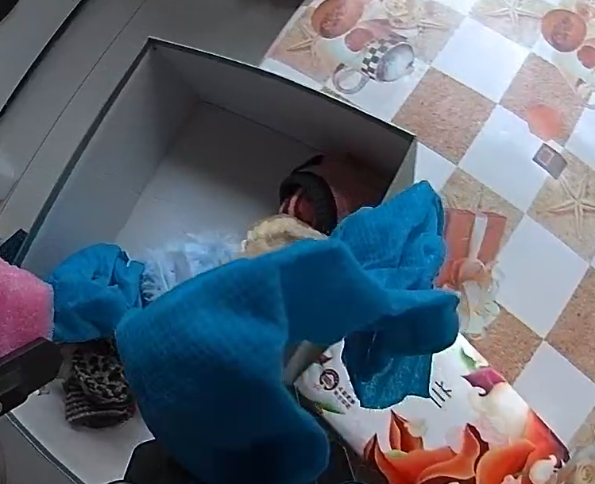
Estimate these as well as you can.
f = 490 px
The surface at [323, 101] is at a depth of twenty-nine centimetres.
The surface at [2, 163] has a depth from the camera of one hundred fifteen centimetres.
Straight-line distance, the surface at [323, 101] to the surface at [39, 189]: one hundred ten centimetres.
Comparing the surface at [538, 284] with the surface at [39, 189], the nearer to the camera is the surface at [538, 284].
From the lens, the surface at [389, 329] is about ten centimetres away.
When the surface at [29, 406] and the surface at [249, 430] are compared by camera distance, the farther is the surface at [29, 406].
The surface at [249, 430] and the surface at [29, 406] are thirty-one centimetres apart.
